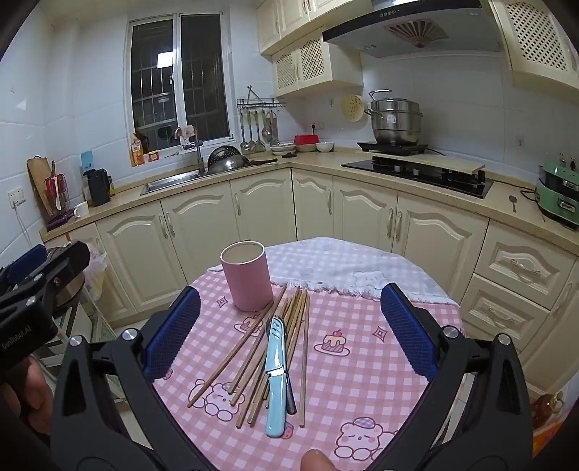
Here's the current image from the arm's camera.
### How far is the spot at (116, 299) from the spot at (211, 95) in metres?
1.75 metres.

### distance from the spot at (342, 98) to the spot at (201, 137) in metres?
1.22 metres.

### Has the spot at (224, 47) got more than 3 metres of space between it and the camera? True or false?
False.

